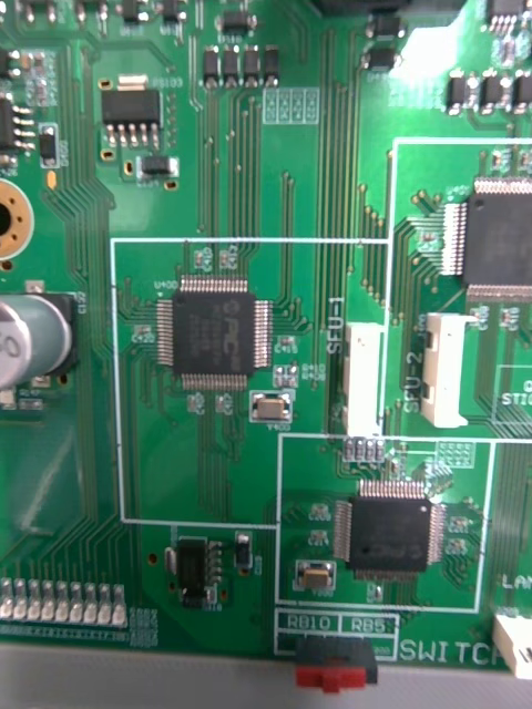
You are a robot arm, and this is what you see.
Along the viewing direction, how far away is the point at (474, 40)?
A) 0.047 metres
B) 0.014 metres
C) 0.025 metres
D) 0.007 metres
A
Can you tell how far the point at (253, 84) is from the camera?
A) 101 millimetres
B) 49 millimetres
B
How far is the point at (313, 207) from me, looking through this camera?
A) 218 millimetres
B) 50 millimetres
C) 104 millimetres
B
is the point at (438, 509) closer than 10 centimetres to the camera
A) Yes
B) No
A
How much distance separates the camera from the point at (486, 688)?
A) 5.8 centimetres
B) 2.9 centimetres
A
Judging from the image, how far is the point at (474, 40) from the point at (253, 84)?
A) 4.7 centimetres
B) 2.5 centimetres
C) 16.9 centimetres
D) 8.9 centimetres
B
